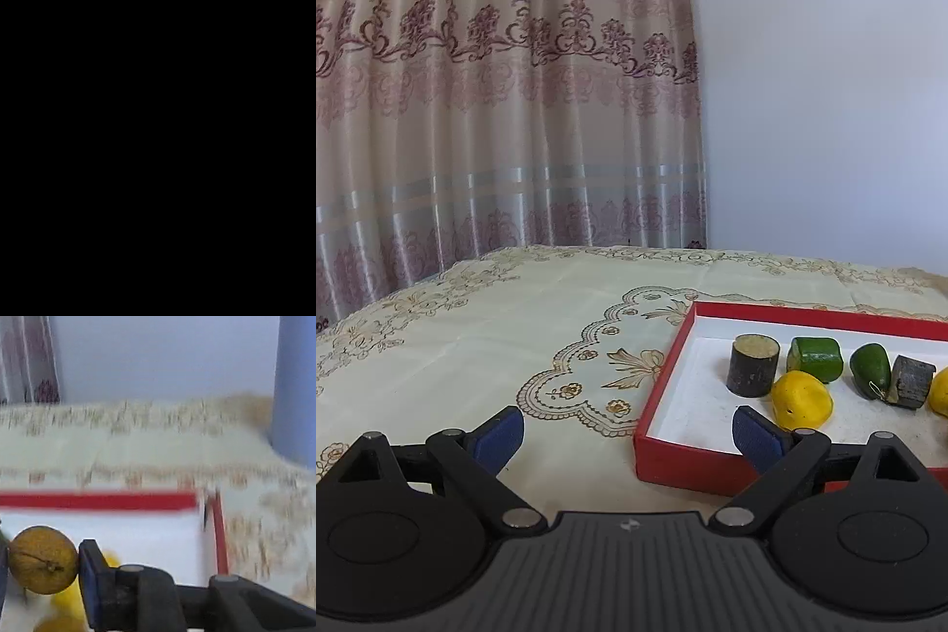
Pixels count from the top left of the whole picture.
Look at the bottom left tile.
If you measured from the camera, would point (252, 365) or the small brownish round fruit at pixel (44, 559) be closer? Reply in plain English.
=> Going with the small brownish round fruit at pixel (44, 559).
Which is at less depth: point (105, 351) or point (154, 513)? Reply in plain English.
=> Closer: point (154, 513)
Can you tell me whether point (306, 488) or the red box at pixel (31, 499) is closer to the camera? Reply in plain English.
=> It's the red box at pixel (31, 499).
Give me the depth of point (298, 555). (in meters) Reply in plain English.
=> 0.326 m.
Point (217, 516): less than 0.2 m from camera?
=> Nope.
